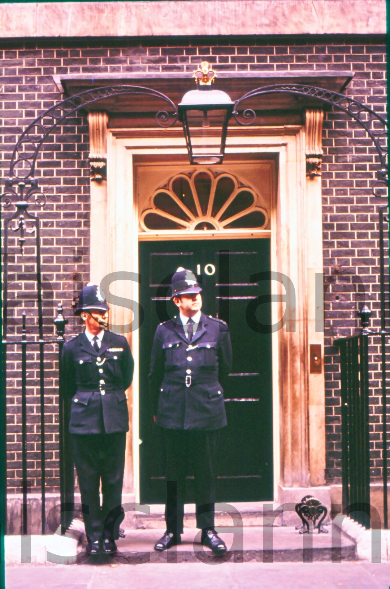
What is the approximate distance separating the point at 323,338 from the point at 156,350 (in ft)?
6.06

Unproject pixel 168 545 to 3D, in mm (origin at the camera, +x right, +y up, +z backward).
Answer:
(-205, -1910, -5496)

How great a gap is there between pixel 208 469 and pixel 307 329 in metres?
1.84

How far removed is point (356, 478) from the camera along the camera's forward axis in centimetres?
603

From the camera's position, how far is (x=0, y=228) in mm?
5395

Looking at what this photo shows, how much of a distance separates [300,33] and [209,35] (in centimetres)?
88

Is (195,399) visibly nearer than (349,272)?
Yes

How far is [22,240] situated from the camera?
5531 mm

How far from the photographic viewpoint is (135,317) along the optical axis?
6812 mm

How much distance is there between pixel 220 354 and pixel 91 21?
3.53 meters

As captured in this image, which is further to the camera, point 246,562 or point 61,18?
point 61,18

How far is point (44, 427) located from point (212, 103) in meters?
3.23

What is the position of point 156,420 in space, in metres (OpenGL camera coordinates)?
(-0.30, -0.98, -5.62)

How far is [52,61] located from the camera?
6.96 metres

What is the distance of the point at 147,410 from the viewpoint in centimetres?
700

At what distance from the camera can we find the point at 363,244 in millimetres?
6891

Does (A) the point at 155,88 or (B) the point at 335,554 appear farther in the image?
(A) the point at 155,88

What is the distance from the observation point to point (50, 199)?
6.87m

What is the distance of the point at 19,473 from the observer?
6.66 m

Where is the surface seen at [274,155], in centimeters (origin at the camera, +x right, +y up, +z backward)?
(77, 135, -700)

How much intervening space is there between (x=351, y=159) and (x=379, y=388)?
2196mm
